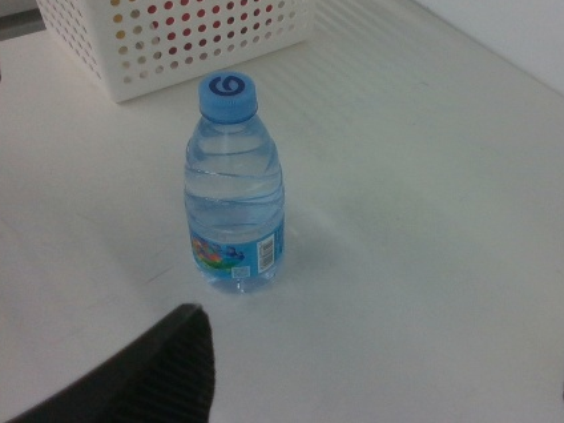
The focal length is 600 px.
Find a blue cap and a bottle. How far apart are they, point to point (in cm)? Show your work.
Blue cap: pixel (225, 91), depth ≈ 33.8 cm
Bottle: pixel (234, 176), depth ≈ 35.8 cm
Gap across the image ≈ 4.8 cm
Depth gap = 35.8 − 33.8 = 2.0 cm
Distance = √(gap across the image² + depth gap²) = √(4.8² + 2.0²) = 5.2 cm
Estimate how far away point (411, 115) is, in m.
0.625
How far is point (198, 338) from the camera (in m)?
0.109
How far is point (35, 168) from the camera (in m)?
0.510
